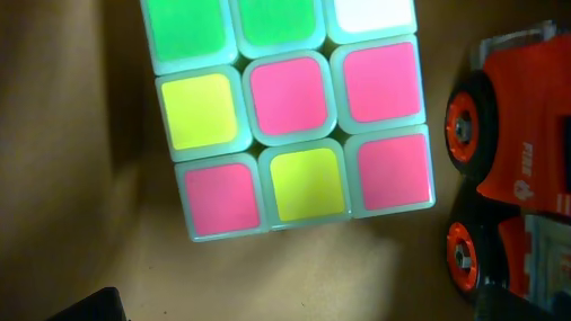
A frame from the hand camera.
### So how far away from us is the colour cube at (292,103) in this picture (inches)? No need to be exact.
3

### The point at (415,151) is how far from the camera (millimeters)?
83

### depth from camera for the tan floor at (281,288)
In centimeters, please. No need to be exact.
14

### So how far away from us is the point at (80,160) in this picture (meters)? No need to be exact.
0.15

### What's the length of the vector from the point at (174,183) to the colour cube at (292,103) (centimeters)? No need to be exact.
8

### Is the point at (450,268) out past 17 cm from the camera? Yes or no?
No.

